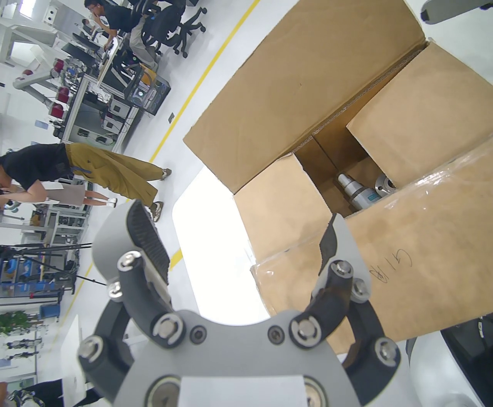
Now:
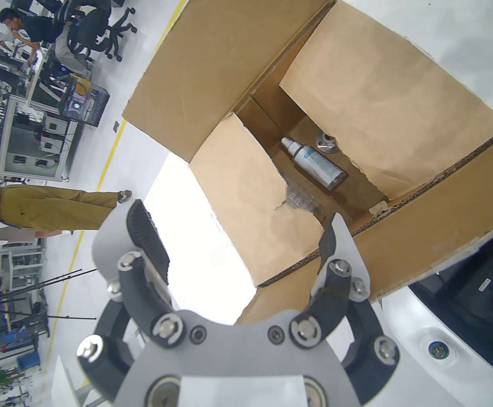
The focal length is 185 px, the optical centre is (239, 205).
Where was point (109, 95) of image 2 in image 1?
[171, 87]
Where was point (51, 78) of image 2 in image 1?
[122, 64]
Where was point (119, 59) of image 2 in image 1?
[185, 55]
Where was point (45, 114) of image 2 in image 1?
[112, 96]
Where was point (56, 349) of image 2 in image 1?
[76, 307]
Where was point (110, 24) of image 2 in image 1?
[182, 21]
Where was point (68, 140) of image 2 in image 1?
[128, 123]
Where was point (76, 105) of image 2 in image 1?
[140, 93]
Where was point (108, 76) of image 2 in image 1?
[172, 70]
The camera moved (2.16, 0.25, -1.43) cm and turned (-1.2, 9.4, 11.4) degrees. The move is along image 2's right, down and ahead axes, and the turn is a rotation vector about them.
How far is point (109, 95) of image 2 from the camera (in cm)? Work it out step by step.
Match in image 1: (171, 87)
Lens distortion: too large to triangulate
Depth: about 223.3 cm
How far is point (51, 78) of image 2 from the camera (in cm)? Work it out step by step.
Match in image 1: (122, 64)
Lens distortion: too large to triangulate
Depth: about 229.2 cm
